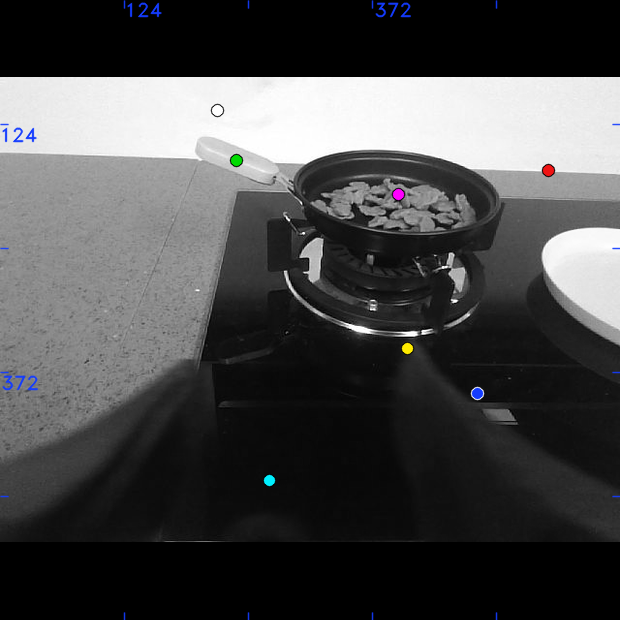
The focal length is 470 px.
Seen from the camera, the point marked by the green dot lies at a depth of 361mm.
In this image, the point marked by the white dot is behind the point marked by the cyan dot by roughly 347mm.
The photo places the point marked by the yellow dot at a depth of 360mm.
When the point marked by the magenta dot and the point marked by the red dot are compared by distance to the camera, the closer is the point marked by the magenta dot.
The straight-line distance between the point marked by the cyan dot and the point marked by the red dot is 612mm.
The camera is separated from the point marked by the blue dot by 328mm.
